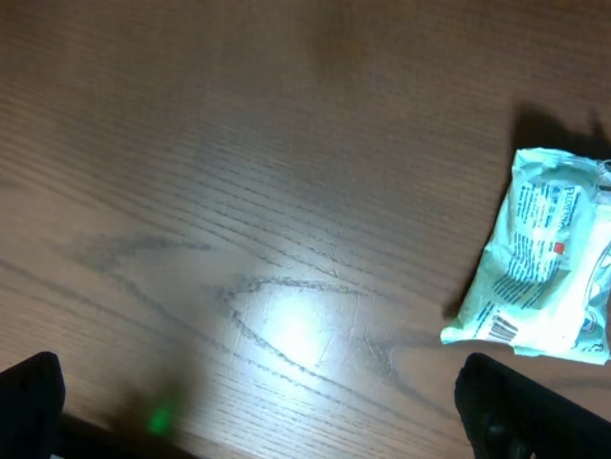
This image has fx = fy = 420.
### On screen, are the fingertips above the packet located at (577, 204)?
no

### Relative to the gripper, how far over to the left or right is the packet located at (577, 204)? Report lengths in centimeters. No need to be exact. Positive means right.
16

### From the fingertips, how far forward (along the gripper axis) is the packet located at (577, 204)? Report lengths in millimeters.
115

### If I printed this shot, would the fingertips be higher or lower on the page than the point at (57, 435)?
higher

